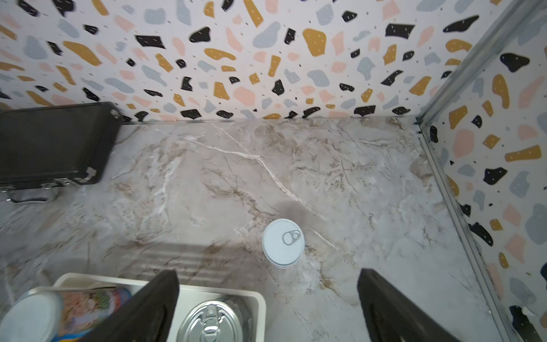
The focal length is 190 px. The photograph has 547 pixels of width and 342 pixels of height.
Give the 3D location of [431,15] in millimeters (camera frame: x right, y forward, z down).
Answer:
(300, 356, -266)

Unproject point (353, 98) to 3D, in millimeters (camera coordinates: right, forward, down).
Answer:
(223, 509, -176)

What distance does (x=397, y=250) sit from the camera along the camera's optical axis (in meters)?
0.377

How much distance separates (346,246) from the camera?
1.262ft

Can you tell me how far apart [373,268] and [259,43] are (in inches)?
18.76

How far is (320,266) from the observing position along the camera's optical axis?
1.215 ft

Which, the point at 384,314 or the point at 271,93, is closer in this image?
the point at 384,314

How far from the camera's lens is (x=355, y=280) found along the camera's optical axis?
0.358 meters

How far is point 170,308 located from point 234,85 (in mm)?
475

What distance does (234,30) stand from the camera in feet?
1.258

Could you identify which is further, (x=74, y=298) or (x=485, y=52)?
(x=485, y=52)

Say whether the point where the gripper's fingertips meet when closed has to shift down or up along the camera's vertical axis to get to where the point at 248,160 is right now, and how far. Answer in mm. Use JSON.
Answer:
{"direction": "up", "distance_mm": 73}

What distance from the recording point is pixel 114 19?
0.367m

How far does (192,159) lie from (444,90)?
0.642 m

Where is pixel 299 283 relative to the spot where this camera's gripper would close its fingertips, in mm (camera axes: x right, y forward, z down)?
(55, 264, 147)

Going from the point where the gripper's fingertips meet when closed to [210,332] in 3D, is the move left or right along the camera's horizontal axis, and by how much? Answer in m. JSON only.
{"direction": "left", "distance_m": 0.076}

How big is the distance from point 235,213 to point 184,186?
14.6cm

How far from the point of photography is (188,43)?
0.405 metres

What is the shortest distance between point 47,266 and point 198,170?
345mm

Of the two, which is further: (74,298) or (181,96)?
(181,96)

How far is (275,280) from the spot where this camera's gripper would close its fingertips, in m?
0.304

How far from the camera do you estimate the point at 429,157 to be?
474mm

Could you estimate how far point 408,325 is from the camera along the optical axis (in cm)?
6.5

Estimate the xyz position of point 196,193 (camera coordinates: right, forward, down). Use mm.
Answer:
(-172, 452, 51)

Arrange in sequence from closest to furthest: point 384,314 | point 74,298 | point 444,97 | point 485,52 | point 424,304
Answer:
1. point 384,314
2. point 74,298
3. point 424,304
4. point 485,52
5. point 444,97

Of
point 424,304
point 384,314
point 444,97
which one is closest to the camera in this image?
point 384,314

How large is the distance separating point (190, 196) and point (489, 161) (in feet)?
2.107
